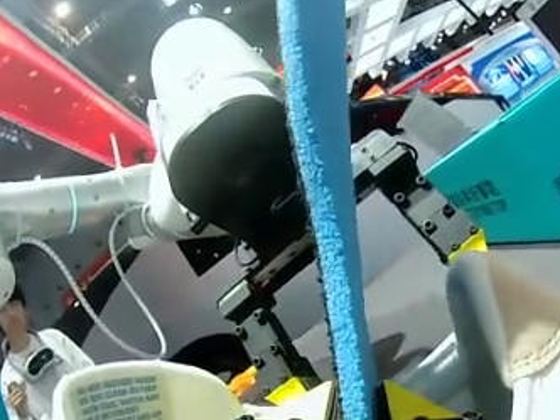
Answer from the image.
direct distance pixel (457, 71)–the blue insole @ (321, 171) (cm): 837.4
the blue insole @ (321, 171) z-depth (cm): 8.0
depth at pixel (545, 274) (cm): 25.8
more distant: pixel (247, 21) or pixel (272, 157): pixel (247, 21)
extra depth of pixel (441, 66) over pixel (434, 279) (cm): 654.7
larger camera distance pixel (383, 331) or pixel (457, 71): pixel (457, 71)
